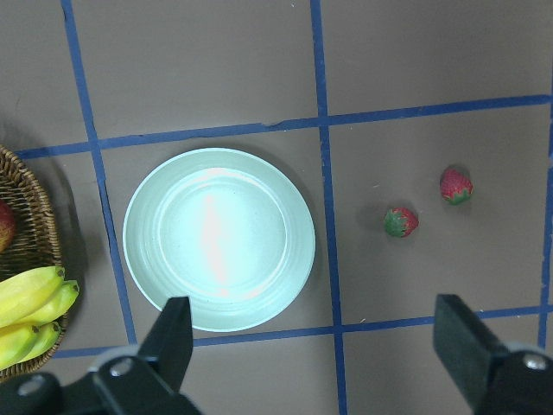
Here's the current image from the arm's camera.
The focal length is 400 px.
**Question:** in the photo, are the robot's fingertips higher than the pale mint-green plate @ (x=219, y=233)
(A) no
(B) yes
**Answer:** A

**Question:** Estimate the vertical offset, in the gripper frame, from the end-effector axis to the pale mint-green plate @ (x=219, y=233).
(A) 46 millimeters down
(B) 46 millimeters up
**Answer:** A

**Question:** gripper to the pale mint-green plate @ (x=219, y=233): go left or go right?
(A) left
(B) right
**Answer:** A

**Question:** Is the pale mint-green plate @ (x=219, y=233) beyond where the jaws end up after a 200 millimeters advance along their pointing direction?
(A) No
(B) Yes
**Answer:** B

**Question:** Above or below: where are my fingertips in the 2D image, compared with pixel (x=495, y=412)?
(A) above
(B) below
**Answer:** A

